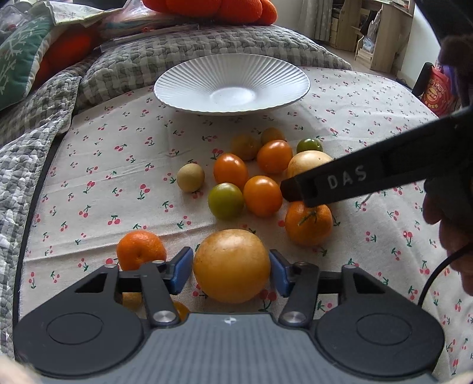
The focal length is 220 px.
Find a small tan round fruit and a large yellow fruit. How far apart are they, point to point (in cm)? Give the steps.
Small tan round fruit: pixel (191, 176), depth ≈ 19.4 cm
Large yellow fruit: pixel (232, 267), depth ≈ 12.4 cm
Offset across the image ≈ 7.0 cm
Depth offset = 19.4 - 12.4 = 7.0 cm
Straight-line distance = √(offset across the image² + depth offset²) = √(7.0² + 7.0²) = 9.9 cm
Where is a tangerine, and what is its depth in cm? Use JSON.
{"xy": [140, 247], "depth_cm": 14.3}
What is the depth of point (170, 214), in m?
0.192
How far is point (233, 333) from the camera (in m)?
0.055
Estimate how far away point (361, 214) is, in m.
0.182
